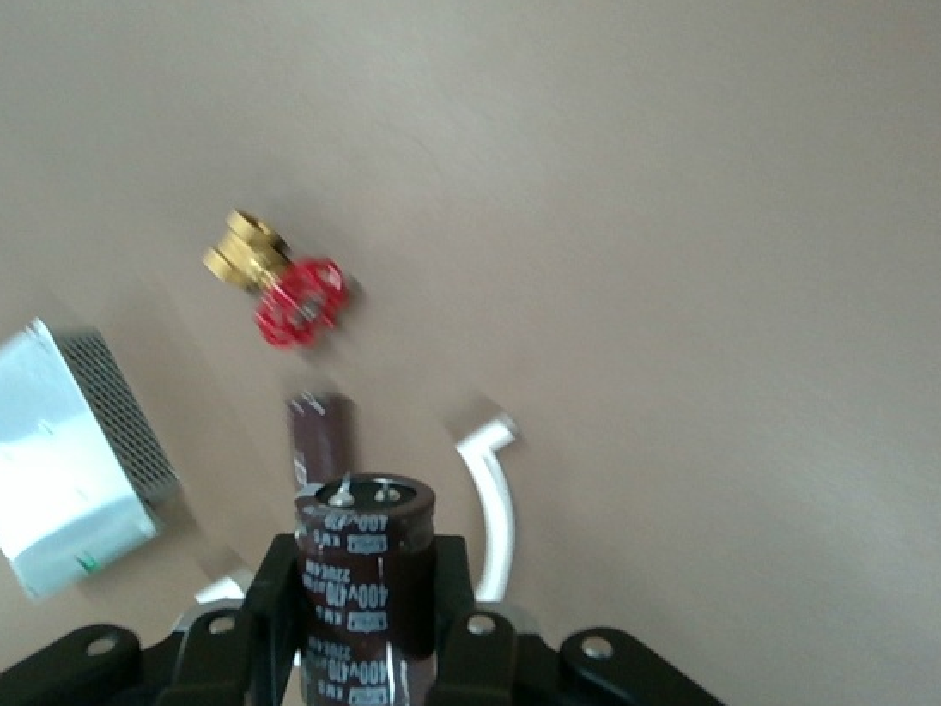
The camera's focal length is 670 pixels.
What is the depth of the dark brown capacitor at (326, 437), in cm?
36.9
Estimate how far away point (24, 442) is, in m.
0.368
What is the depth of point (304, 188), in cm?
35.8
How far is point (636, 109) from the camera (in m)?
0.317
